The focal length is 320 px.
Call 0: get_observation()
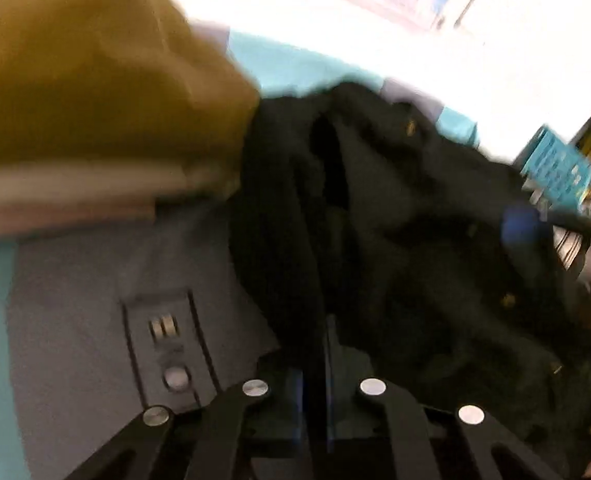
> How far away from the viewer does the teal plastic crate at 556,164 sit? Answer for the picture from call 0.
0.711 metres
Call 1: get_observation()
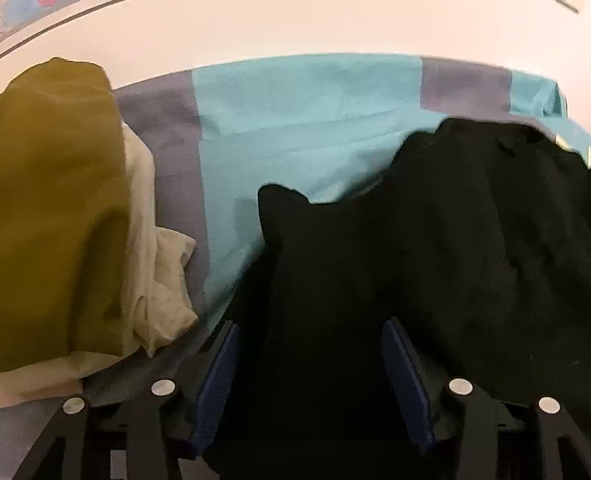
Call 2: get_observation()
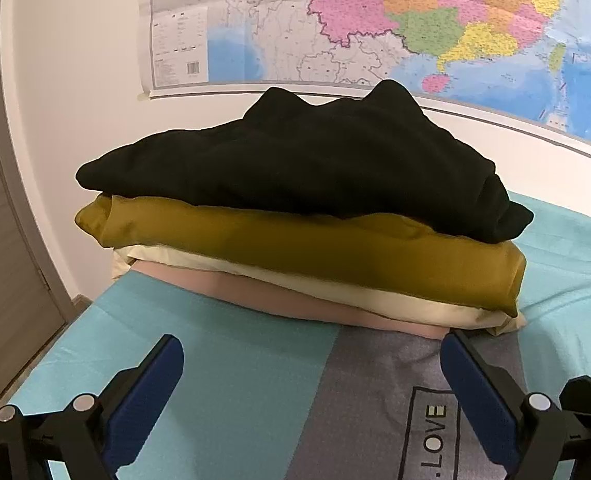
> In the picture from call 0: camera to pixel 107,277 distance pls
0.144 metres
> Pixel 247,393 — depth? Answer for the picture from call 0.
0.074 metres
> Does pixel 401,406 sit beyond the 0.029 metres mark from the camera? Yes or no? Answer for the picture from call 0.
yes
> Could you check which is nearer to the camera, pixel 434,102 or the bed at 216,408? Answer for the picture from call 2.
the bed at 216,408
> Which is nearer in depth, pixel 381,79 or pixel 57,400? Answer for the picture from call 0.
pixel 57,400
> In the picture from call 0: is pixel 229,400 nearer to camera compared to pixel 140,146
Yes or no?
yes
